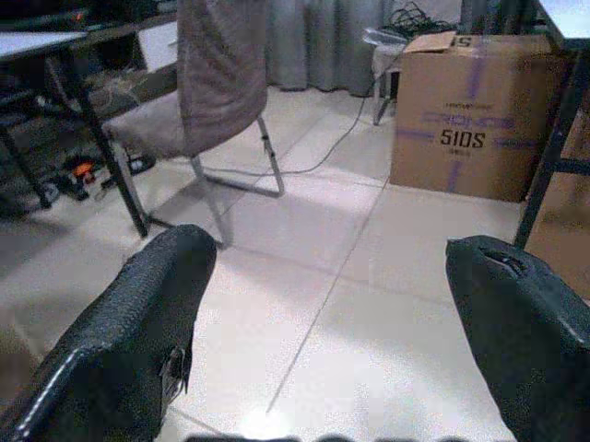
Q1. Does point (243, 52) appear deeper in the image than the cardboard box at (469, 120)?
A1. nope

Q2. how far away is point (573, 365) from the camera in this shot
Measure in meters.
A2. Looks like 0.060m.

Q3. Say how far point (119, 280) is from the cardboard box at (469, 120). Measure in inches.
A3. ~55.4in

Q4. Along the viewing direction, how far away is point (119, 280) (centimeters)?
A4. I'd estimate 7.2cm.

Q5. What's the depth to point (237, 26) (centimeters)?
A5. Around 98.2cm.

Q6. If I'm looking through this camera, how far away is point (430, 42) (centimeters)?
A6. I'd estimate 131.3cm.

